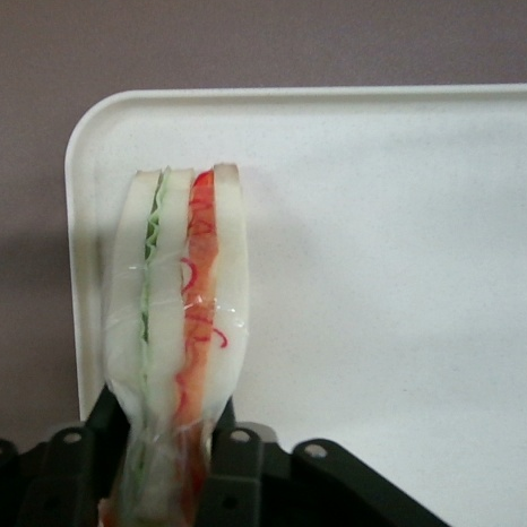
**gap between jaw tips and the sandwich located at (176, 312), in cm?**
4.5 centimeters

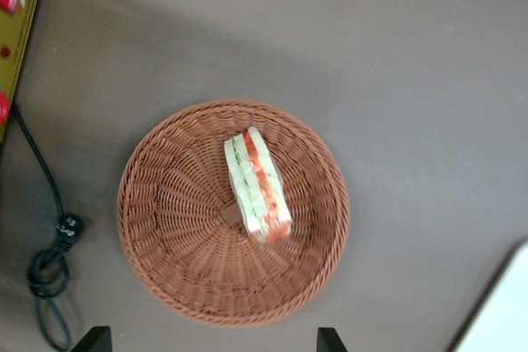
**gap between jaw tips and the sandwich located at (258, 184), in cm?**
23.8 centimeters

